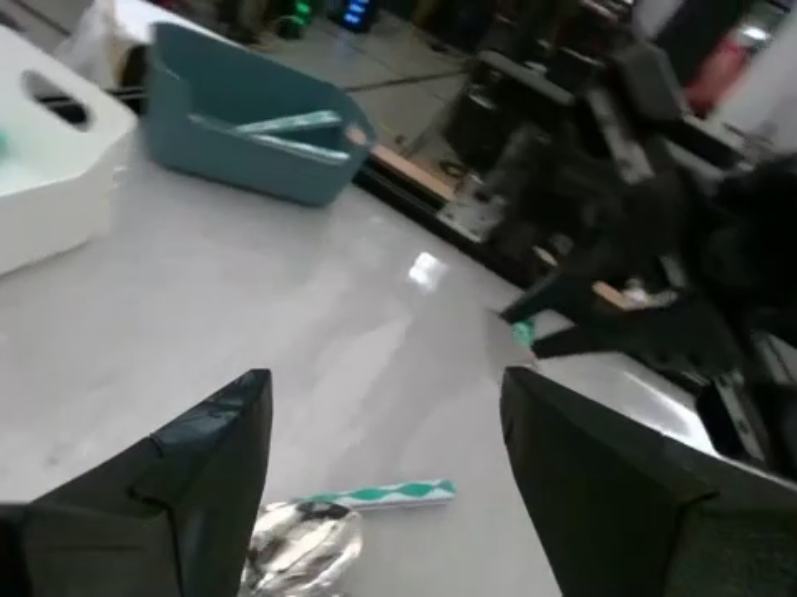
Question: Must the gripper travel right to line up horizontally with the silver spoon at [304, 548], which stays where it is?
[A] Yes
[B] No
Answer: [B]

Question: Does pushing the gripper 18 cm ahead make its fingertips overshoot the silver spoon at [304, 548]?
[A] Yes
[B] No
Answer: [A]

